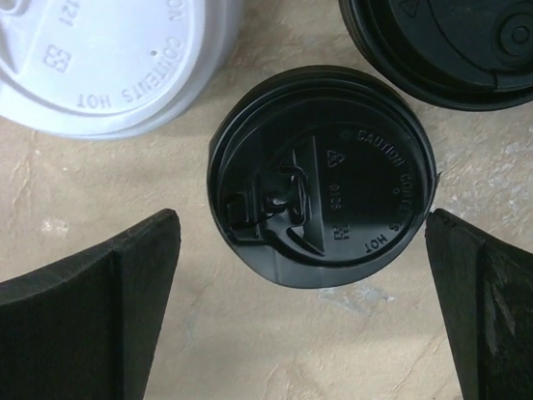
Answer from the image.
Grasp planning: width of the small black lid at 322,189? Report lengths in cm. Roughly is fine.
8
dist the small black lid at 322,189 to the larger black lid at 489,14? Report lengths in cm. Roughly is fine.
8
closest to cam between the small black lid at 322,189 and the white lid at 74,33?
white lid
